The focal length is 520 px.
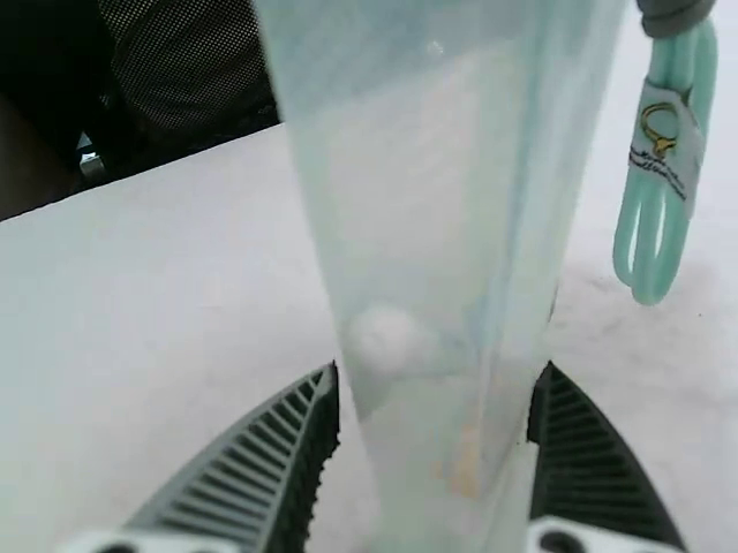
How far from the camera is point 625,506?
0.260 ft

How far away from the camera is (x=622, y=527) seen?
0.075 m

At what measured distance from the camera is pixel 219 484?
0.291 ft

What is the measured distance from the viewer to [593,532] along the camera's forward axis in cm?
7.4

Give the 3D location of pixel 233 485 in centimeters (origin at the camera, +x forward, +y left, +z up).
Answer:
(8.9, 2.3, -3.6)

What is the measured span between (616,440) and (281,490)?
0.196 ft

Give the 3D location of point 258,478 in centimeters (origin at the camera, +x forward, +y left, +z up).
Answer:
(9.1, 1.9, -3.6)

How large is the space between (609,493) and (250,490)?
0.058 meters

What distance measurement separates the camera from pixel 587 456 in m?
0.090

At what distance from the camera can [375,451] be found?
0.652 feet

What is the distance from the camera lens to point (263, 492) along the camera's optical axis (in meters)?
0.088

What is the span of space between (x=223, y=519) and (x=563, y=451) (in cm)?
5.9

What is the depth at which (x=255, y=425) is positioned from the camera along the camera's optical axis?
10.3 cm

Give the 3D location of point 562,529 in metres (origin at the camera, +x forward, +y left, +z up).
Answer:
(0.072, -0.026, -0.035)

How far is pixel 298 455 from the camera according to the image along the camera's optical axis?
0.317ft
